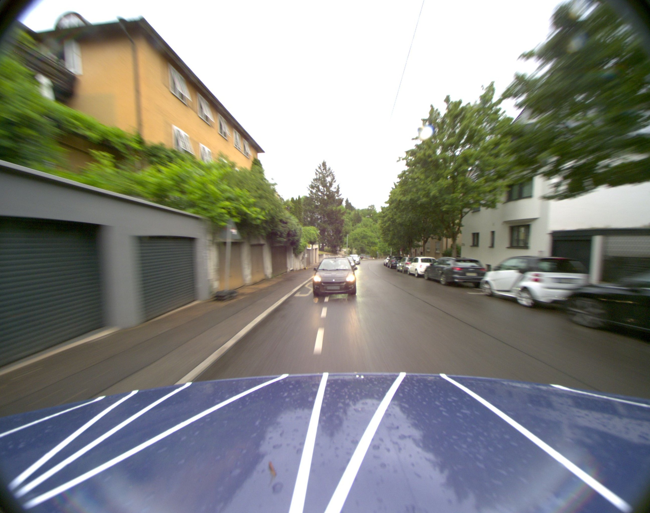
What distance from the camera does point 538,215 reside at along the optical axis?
13077mm

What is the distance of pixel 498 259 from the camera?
16.7m

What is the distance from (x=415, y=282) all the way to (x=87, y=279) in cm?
1337

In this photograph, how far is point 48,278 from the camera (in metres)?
3.62

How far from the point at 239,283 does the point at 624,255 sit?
17104 millimetres

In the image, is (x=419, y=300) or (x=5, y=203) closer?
(x=5, y=203)

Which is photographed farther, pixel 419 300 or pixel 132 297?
pixel 419 300

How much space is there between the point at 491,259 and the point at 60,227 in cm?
2192

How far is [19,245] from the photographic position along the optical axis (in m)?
3.26

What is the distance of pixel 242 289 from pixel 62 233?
7082mm

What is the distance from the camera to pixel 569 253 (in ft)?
38.3

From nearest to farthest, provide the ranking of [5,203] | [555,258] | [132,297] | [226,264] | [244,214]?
[5,203], [132,297], [226,264], [244,214], [555,258]

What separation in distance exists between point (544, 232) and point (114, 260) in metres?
18.4

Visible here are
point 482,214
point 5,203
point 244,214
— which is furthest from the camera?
point 482,214

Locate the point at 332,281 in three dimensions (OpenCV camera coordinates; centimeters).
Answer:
(22, 81, 803)

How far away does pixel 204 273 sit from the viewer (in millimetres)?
7444

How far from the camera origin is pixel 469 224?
20.8m

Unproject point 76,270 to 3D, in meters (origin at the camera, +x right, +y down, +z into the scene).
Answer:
(-4.45, 0.20, 4.06)

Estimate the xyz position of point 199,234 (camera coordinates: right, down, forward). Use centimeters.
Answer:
(-401, -76, 719)

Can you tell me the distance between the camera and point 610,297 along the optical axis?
14.8 ft

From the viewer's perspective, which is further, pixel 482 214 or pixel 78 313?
pixel 482 214

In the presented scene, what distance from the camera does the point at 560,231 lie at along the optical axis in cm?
1236

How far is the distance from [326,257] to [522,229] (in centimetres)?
2710
